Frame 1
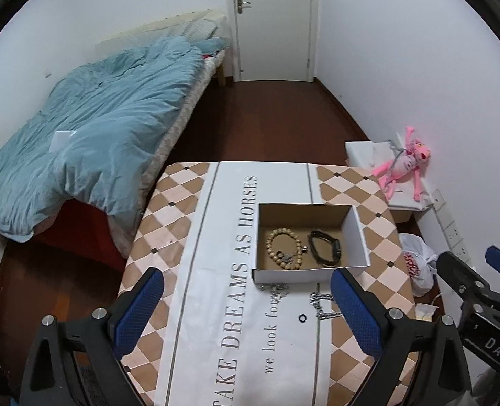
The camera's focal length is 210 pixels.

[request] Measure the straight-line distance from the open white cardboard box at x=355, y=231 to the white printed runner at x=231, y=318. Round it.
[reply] 25 cm
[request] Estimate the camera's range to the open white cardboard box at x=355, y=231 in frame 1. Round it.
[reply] 33 cm
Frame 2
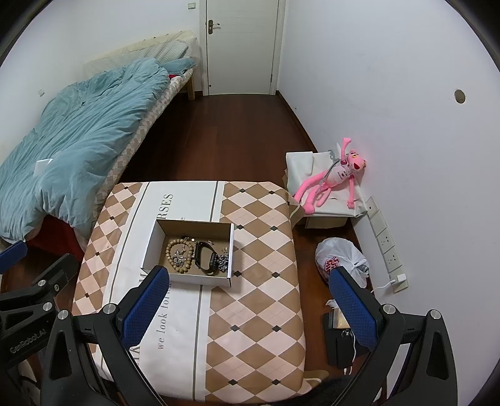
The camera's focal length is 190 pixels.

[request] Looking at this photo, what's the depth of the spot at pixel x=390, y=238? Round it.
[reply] 63 cm
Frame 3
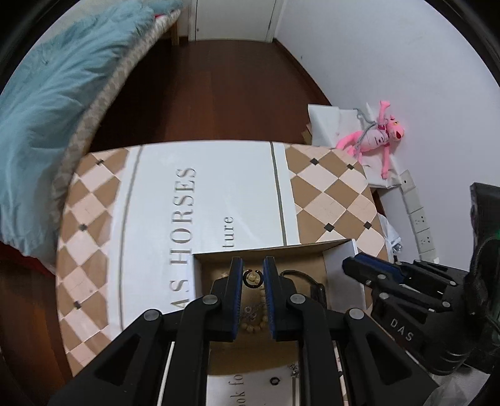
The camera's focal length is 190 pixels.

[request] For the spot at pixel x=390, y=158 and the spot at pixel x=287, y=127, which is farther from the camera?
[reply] the spot at pixel x=287, y=127
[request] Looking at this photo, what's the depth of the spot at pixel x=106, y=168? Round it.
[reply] 25 cm
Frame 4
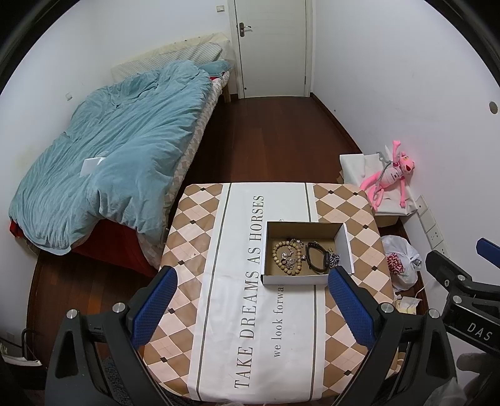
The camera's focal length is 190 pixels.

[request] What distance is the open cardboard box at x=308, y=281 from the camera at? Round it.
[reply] 36 cm
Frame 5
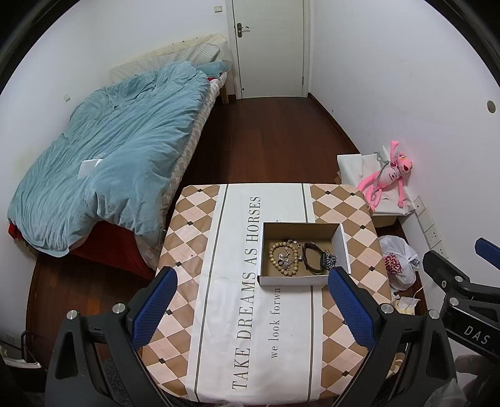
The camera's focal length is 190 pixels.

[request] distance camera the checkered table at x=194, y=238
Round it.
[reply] 48 cm
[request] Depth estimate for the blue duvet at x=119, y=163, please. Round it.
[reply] 45 cm
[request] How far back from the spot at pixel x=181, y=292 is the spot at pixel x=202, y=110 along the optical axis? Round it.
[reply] 61 cm
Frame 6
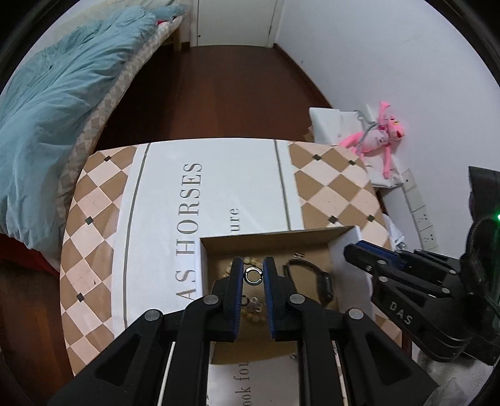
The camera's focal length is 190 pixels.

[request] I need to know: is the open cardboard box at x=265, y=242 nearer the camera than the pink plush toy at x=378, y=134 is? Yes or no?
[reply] yes
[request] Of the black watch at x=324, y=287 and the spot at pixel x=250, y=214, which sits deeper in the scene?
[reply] the spot at pixel x=250, y=214
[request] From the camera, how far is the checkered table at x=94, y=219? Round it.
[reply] 22 cm
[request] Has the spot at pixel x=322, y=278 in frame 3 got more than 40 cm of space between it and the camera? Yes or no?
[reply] no
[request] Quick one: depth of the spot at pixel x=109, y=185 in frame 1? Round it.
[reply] 39 cm
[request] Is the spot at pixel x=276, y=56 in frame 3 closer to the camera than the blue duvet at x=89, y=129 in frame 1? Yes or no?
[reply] no
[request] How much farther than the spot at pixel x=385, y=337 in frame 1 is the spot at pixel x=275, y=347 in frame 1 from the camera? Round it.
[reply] 21 cm
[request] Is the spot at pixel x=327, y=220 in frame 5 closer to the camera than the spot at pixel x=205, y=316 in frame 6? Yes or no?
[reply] no
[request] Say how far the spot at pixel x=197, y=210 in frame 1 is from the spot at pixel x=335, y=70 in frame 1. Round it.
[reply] 189 cm
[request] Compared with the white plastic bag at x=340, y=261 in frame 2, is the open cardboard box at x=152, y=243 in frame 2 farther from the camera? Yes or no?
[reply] no
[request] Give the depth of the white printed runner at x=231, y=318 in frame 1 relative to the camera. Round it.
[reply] 30 cm
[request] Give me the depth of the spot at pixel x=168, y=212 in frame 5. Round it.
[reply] 62 cm
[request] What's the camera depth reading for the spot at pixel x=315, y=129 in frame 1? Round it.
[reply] 145 cm
